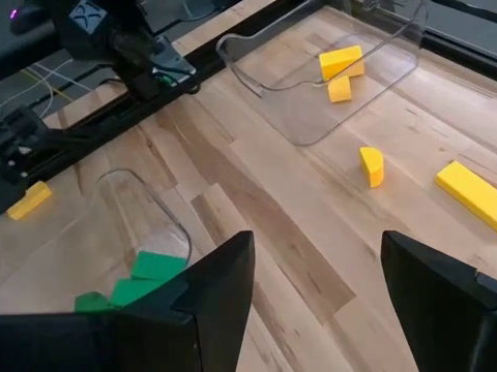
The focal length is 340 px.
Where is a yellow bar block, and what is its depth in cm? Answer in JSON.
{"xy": [39, 192], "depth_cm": 51.6}
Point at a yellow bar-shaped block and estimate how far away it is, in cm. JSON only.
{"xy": [343, 94], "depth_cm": 47.3}
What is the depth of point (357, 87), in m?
0.49
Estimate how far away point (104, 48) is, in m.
0.46
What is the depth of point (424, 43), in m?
0.50
